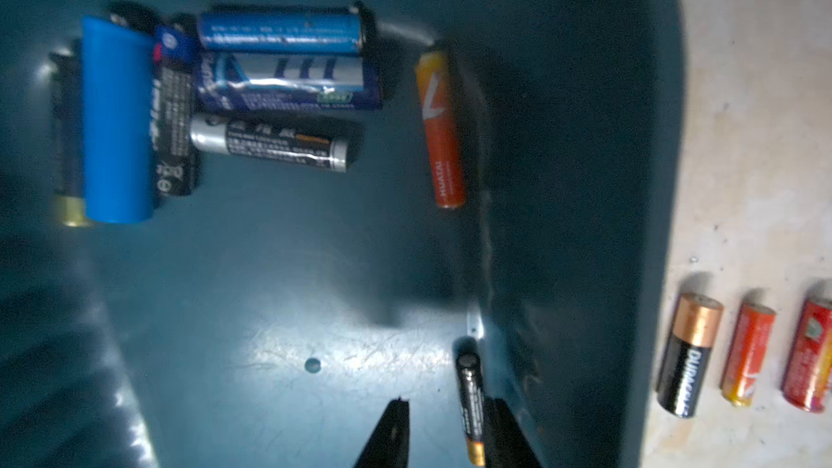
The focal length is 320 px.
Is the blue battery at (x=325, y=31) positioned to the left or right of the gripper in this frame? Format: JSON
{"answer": "left"}
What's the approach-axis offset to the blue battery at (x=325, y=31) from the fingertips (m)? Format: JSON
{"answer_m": 0.040}
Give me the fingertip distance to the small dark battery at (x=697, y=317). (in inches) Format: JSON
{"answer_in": 4.2}
